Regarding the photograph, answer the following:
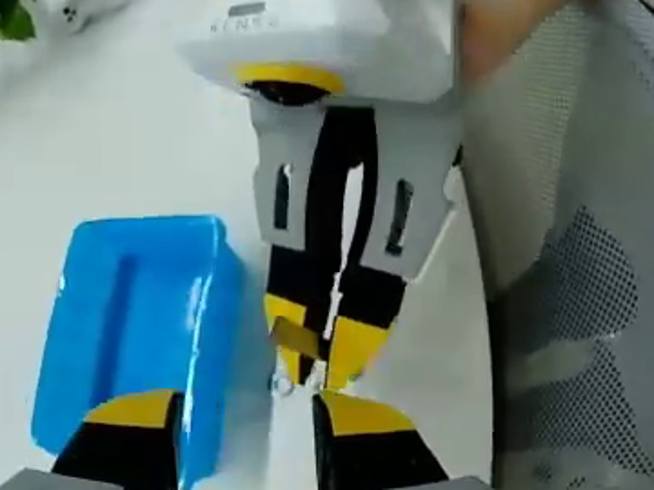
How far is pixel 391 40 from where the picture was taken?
0.07 m

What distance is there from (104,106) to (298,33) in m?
0.41

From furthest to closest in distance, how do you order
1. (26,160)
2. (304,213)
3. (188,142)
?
(26,160)
(188,142)
(304,213)

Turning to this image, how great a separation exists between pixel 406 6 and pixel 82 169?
14.82 inches

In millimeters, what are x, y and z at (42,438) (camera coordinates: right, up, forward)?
(-173, -134, 174)

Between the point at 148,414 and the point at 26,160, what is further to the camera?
the point at 26,160

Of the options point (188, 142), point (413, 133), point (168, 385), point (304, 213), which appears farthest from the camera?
point (188, 142)

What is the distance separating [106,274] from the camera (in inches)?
10.06

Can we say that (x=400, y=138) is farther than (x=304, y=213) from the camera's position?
No

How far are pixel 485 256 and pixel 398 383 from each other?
0.11 meters

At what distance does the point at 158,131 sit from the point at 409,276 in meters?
0.30

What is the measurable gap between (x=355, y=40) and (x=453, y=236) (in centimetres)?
20.4

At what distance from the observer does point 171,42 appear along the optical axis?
398 mm

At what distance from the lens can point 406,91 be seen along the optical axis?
9.5 cm

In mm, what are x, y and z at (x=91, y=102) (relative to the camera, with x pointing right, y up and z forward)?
(-282, 172, 379)

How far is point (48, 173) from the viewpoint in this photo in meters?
0.34

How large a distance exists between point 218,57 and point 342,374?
130mm

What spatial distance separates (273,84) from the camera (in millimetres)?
84

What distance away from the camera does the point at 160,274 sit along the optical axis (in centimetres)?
26.8

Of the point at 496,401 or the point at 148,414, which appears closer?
the point at 148,414

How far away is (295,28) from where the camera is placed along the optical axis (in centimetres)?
6.7

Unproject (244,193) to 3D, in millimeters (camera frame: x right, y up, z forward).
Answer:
(-64, 40, 291)

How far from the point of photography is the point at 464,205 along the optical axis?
10.22 inches
